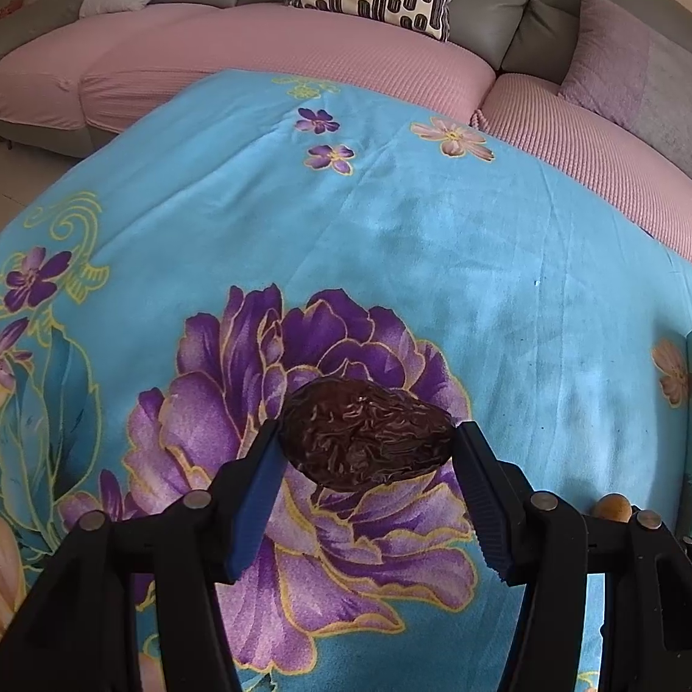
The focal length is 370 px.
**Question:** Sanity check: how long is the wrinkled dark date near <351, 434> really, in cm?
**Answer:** I'd say 5.2 centimeters.

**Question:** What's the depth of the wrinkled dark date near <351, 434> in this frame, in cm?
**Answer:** 10.3 centimeters or so.

